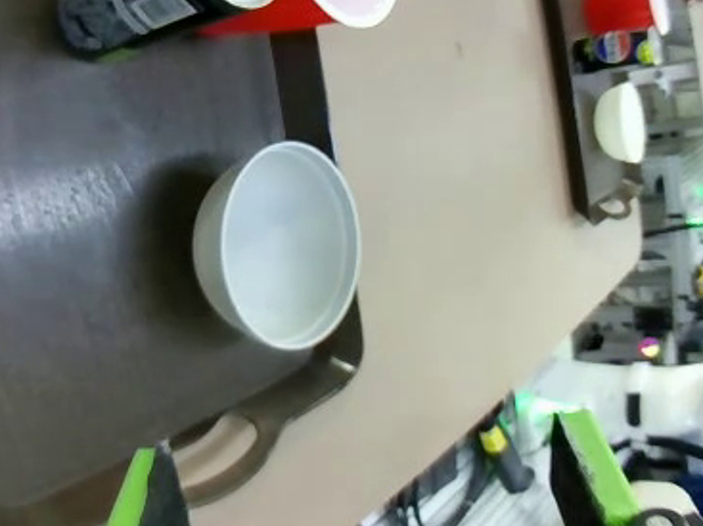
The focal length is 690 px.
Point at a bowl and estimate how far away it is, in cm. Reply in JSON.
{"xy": [278, 234], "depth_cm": 43.1}
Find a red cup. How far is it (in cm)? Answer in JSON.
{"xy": [631, 4], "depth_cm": 84.6}
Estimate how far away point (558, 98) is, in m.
0.875
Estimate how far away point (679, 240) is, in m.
2.654
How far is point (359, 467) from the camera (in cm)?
50.1
